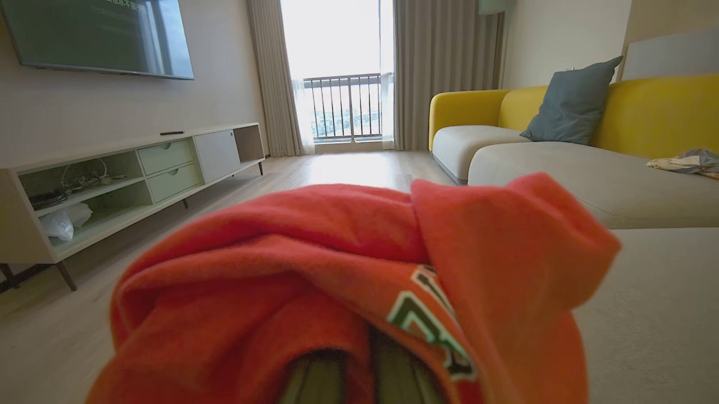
camera-to-surface at (535,96) distance = 188cm
nearer item, the surface at (558,134) vs the surface at (367,65) = the surface at (558,134)
farther from viewpoint the surface at (50,124) vs the surface at (652,139) = the surface at (50,124)
range the surface at (535,96) to the low TV cabinet @ (140,174) = 243cm
deeper of the low TV cabinet @ (140,174) and the surface at (189,44) = the surface at (189,44)
est. distance the surface at (558,134) to the surface at (652,139) = 42cm
